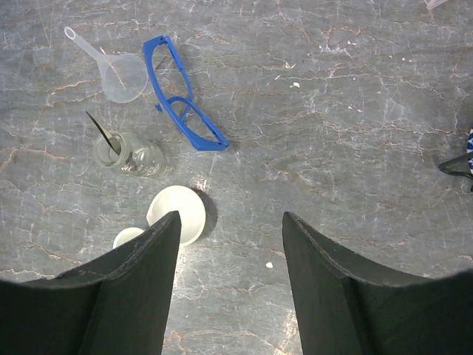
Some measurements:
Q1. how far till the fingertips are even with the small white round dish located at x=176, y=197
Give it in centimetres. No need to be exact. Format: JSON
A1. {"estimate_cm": 11}

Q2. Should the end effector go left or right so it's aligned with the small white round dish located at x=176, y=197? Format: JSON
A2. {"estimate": "left"}

